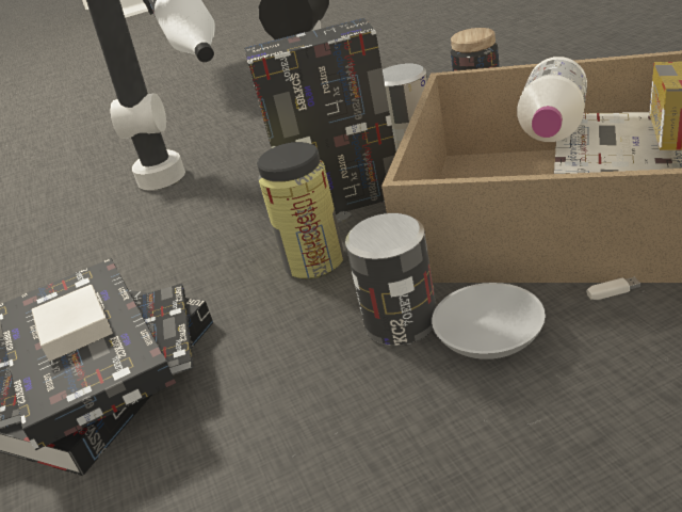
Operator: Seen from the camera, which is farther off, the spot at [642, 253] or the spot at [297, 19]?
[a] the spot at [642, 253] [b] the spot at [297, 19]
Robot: b
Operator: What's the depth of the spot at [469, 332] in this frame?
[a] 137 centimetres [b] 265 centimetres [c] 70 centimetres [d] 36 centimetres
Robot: c
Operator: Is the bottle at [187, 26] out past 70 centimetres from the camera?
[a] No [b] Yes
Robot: b
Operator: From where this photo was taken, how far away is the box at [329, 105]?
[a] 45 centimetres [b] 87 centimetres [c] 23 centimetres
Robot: b
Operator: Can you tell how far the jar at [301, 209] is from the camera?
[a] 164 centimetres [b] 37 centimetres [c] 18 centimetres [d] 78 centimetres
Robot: d
